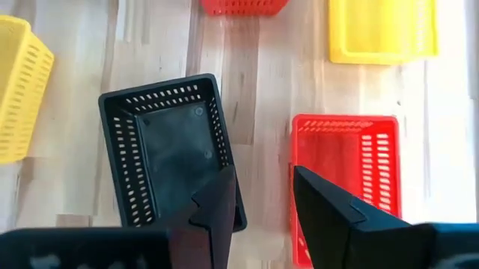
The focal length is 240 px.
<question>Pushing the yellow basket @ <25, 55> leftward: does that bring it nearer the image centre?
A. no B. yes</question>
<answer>A.</answer>
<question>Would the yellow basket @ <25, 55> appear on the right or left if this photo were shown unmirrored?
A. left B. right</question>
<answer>A.</answer>
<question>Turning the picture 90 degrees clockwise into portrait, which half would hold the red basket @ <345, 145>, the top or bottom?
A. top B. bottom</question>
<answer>B.</answer>
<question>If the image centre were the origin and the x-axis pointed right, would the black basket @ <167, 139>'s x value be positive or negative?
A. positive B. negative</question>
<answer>B.</answer>
